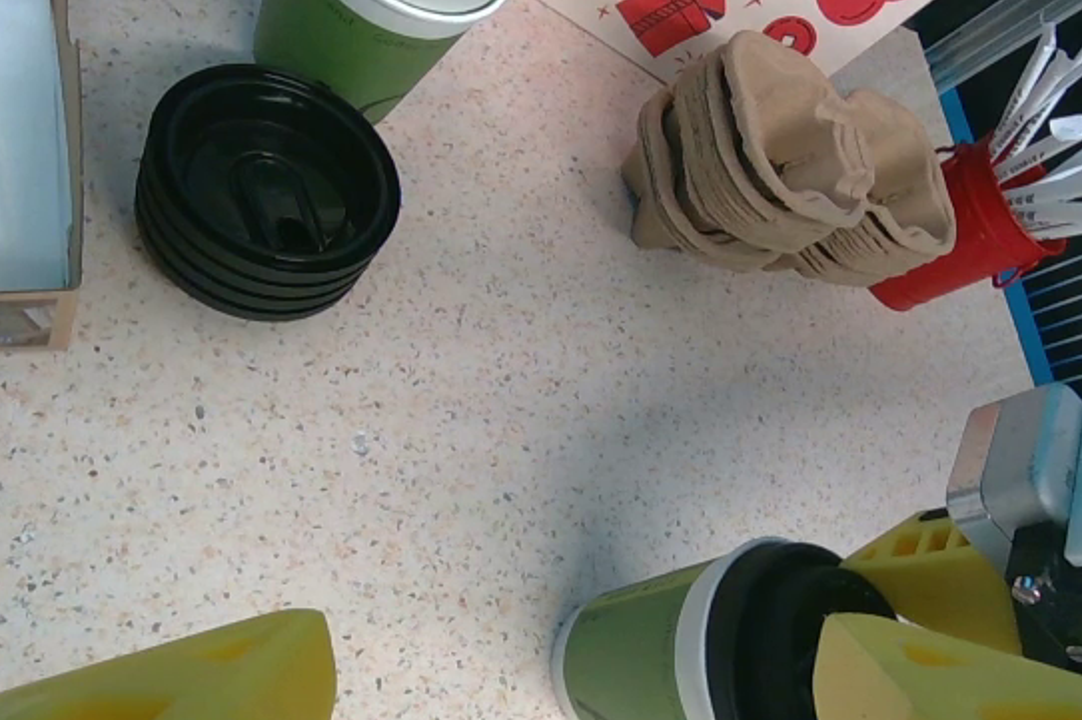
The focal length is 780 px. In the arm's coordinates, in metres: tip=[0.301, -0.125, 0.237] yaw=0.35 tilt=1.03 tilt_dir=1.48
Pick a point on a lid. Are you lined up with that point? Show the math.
Lid: pixel (280, 176)
Where the gripper would land if it went straight down: (190, 683)
Offset right in the image ≈ -0.010 m (measured parallel to the ground, though from here the point appears right of the landing spot)
Offset up in the image ≈ 0.180 m
Image right, in the arm's axes = (cos(yaw), sin(yaw)) = (cos(0.35), sin(0.35)) = (0.939, 0.343)
Image up, in the arm's axes = (-sin(yaw), cos(yaw)) = (-0.343, 0.939)
Move = offset right × image right + offset up × image up = -0.010 × (0.939, 0.343) + 0.180 × (-0.343, 0.939) = (-0.071, 0.166) m
Target = tip + move = (0.301, -0.125) + (-0.071, 0.166) = (0.230, 0.041) m
Length of the move = √((-0.071)² + 0.166²) = 0.181 m
Lined up (within 0.02 m)? 0.181 ≥ 0.02, so no
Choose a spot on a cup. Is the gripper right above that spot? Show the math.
Cup: pixel (330, 26)
Where the gripper would land if it went straight down: (190, 683)
Offset right in the image ≈ -0.010 m (measured parallel to the ground, though from here the point appears right of the landing spot)
Offset up in the image ≈ 0.224 m
Image right, in the arm's axes = (cos(yaw), sin(yaw)) = (cos(0.35), sin(0.35)) = (0.939, 0.343)
Image up, in the arm's axes = (-sin(yaw), cos(yaw)) = (-0.343, 0.939)
Move = offset right × image right + offset up × image up = -0.010 × (0.939, 0.343) + 0.224 × (-0.343, 0.939) = (-0.086, 0.207) m
Target = tip + move = (0.301, -0.125) + (-0.086, 0.207) = (0.215, 0.082) m
Length of the move = √((-0.086)² + 0.207²) = 0.224 m
Lined up (within 0.02 m)? 0.224 ≥ 0.02, so no
